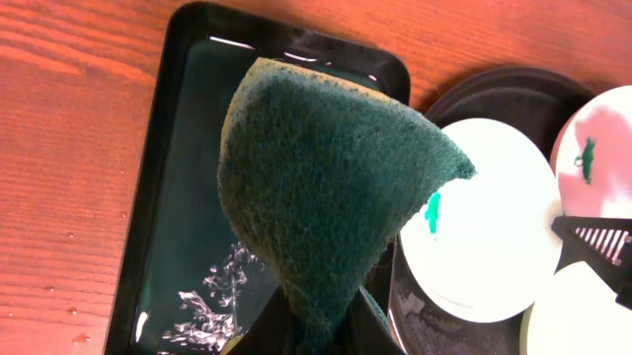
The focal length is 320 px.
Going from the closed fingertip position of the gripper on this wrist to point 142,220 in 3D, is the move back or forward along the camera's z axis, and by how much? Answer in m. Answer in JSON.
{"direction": "forward", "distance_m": 0.131}

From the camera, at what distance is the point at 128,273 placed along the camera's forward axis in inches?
8.50

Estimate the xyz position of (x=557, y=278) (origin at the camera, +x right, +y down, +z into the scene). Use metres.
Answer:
(0.239, 0.101, 0.318)

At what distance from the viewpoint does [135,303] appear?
228mm

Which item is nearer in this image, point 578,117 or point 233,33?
point 233,33

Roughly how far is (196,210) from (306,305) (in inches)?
7.76

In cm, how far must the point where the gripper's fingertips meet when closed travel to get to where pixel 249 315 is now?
17.9

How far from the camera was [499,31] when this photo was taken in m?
0.351

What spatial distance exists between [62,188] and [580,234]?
43.6cm

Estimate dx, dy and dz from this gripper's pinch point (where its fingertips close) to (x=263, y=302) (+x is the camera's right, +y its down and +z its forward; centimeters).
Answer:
(-4.3, 6.5, 15.8)

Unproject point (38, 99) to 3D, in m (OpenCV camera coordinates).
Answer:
(-0.201, -0.057, 0.227)

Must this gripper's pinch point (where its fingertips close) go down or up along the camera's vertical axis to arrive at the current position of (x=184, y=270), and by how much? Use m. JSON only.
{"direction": "down", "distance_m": 0.036}

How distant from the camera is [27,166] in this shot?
222 mm

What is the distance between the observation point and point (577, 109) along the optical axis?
356mm

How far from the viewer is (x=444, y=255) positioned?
29.9 centimetres

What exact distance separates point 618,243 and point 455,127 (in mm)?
165

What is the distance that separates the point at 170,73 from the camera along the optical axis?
0.235 meters

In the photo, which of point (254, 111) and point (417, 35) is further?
point (417, 35)

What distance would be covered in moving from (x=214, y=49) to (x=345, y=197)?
23.7cm

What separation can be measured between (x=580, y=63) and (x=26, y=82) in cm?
54.8

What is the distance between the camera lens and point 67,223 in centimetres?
22.5

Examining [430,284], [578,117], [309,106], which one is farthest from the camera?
[578,117]

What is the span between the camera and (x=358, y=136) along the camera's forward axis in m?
0.070

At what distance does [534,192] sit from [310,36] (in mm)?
272

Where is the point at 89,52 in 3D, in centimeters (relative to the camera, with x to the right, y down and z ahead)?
(-17.2, -9.5, 23.9)

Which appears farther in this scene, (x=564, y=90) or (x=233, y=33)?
(x=564, y=90)

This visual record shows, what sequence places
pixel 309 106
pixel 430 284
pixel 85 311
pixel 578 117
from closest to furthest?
pixel 309 106 → pixel 85 311 → pixel 430 284 → pixel 578 117
